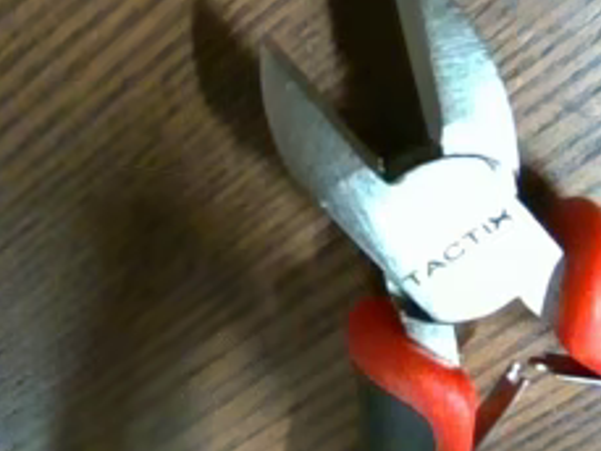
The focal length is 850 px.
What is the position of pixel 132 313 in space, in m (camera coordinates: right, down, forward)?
(-0.017, 0.009, 0.085)

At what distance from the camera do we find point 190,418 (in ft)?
0.30

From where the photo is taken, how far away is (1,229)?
8.1 cm

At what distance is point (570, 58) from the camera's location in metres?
0.08

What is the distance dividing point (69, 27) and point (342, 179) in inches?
1.07

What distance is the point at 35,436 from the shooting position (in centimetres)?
9.1

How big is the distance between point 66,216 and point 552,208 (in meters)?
0.04

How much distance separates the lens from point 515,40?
75 mm

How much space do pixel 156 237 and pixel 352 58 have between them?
0.03m

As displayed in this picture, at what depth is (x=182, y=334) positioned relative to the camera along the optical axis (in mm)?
86

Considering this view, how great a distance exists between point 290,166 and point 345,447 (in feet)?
0.12

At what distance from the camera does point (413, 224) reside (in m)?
0.07

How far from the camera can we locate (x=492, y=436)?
0.306ft

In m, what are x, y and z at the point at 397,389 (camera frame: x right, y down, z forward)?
(0.008, 0.014, 0.076)

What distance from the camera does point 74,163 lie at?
0.256ft

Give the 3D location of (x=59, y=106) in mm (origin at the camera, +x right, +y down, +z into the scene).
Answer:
(-22, -11, 76)
